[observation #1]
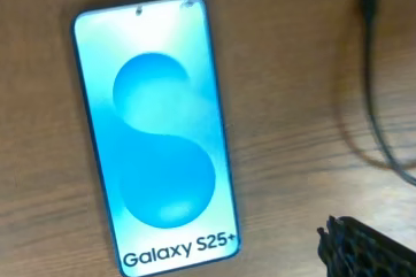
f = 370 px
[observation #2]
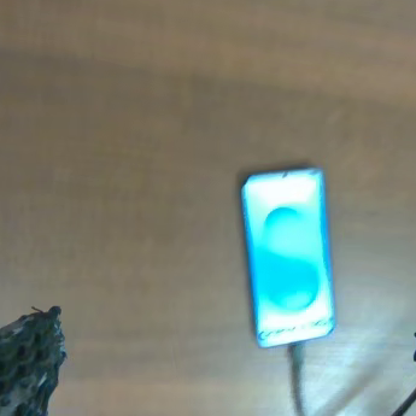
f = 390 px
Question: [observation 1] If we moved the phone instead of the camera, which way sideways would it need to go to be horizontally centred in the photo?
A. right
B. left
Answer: A

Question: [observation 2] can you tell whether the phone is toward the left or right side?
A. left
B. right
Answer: B

